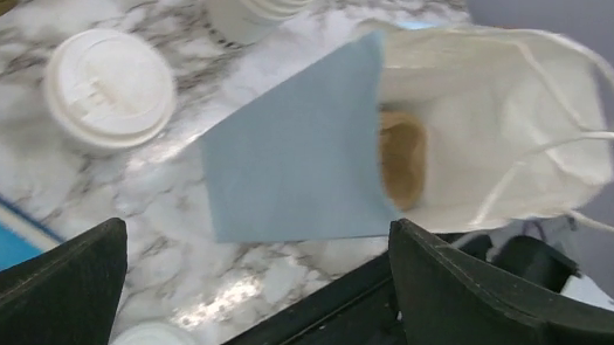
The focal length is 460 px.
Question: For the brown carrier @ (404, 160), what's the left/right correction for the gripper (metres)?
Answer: 0.135 metres right

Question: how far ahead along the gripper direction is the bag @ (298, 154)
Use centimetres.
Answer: 13.0 centimetres

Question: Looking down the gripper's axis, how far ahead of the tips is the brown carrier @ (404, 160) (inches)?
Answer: 8.9 inches

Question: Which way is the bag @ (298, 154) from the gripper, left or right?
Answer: right

